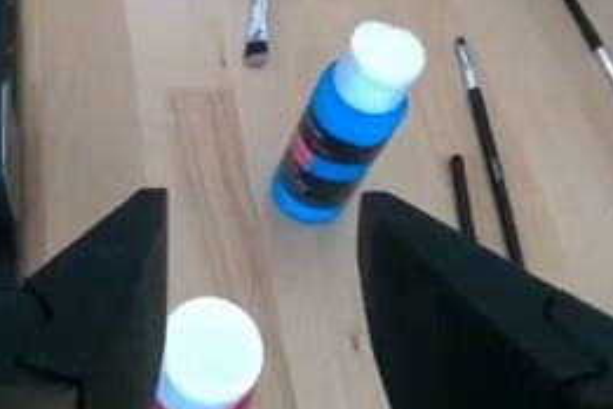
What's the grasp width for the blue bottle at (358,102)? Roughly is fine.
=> 3 cm
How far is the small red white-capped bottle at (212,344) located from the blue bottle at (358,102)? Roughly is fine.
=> 11 cm
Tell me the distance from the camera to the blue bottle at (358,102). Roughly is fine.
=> 27 cm
